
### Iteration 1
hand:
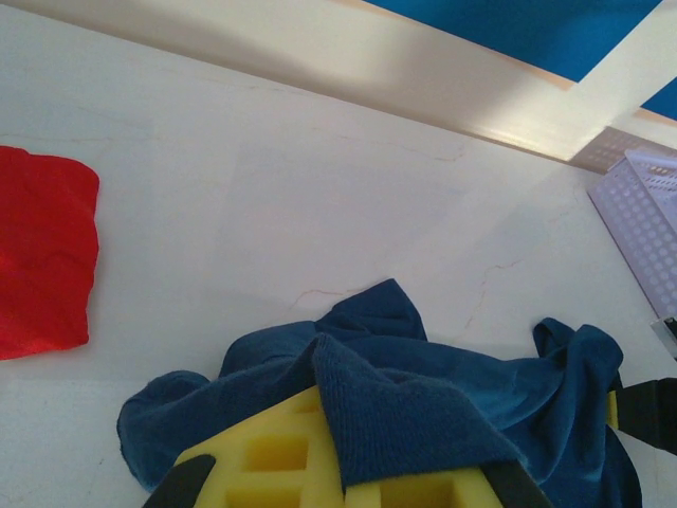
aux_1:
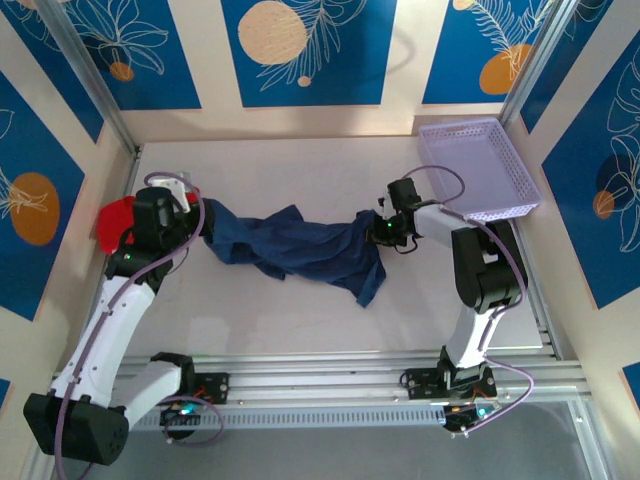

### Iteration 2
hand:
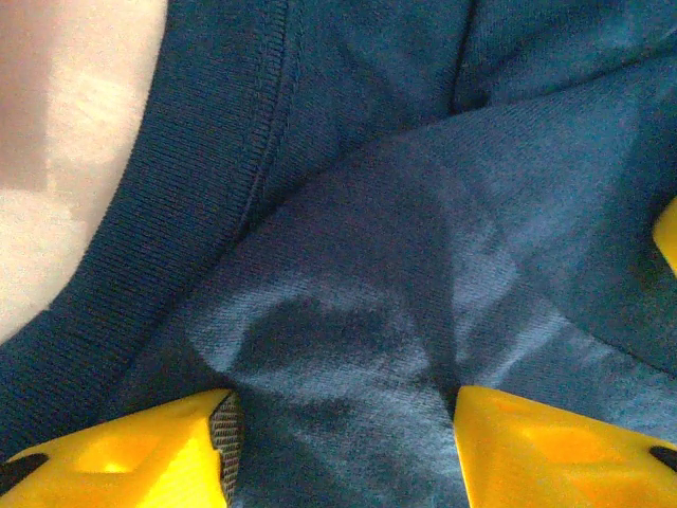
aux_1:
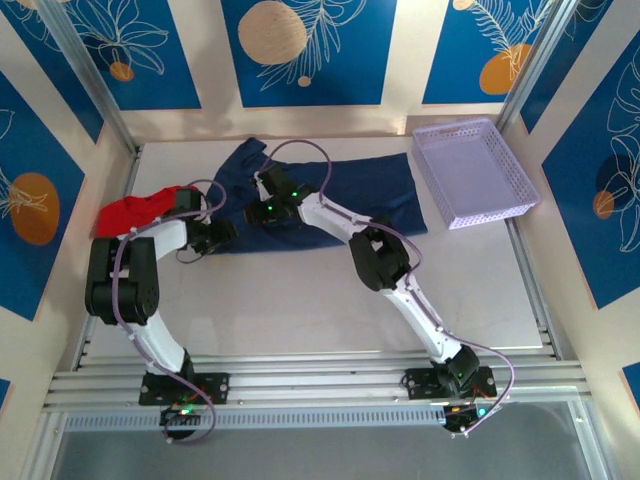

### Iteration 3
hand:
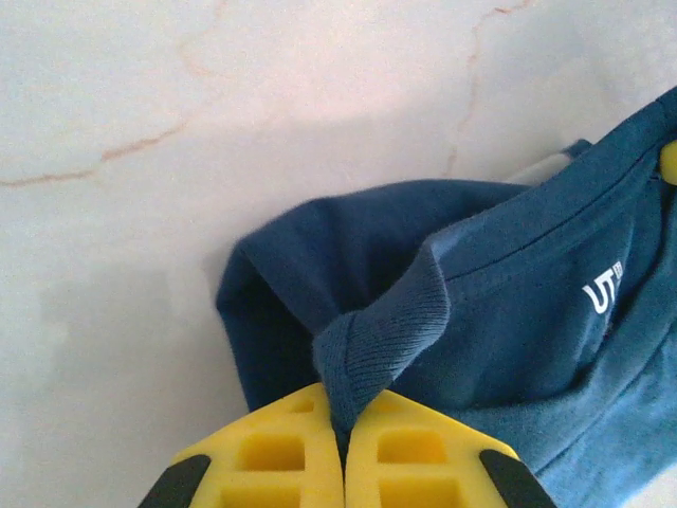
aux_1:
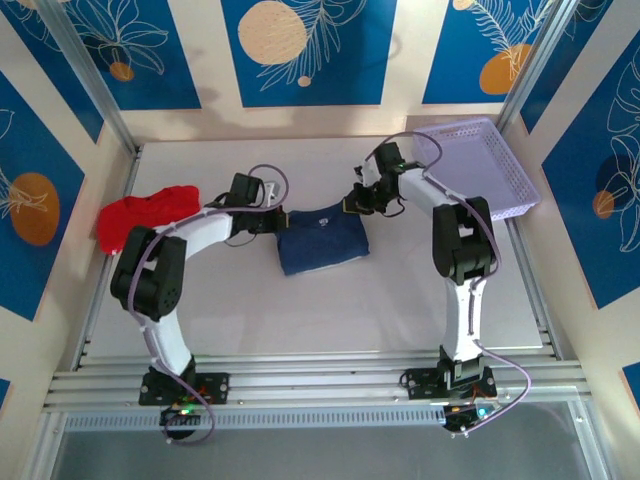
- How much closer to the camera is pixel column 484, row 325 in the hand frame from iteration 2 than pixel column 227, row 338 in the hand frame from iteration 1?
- 24.8 cm
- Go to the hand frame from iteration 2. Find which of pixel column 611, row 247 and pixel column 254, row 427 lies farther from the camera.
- pixel column 611, row 247
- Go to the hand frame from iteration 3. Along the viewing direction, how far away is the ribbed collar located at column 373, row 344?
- 7.8 cm
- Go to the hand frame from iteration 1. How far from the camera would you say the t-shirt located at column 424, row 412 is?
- 7.1 cm
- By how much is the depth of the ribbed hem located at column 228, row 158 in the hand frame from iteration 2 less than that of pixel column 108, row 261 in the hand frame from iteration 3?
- 4.2 cm
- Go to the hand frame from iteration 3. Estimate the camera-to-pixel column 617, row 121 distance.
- 26.7 cm
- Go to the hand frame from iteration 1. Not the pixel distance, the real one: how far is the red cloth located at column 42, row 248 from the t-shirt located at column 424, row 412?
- 32.3 cm
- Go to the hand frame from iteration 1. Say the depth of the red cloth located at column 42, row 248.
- 29.7 cm
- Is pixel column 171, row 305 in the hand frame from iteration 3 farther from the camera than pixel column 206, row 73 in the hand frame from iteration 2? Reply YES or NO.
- YES
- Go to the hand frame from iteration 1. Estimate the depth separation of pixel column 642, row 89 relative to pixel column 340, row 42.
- 8.7 cm
